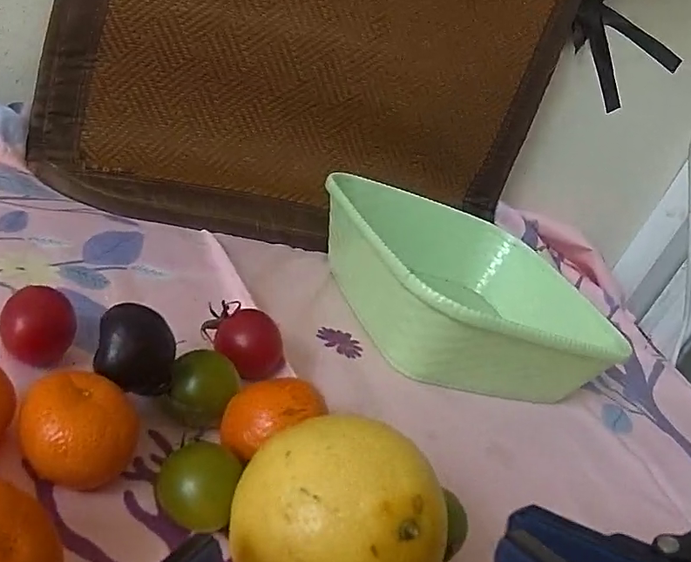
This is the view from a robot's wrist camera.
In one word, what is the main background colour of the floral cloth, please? Pink
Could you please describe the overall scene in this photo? Several round fruits and tomatoes in different colours are spread out on a patterned cloth, with an empty basin beside them. A brown woven panel with a dark border stands behind, and parts of the gripper show at the bottom edge.
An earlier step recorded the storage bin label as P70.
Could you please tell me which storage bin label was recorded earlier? The recorded storage bin label was P70.
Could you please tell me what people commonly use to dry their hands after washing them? A towel
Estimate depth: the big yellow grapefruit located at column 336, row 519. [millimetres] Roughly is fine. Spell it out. one hundred fifty-three millimetres
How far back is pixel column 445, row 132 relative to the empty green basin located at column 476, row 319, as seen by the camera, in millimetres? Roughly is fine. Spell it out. two hundred twenty millimetres
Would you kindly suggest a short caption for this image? Colourful produce beside an empty basin
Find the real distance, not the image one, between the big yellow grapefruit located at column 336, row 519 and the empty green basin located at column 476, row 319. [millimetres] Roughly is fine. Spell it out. one hundred sixty-one millimetres
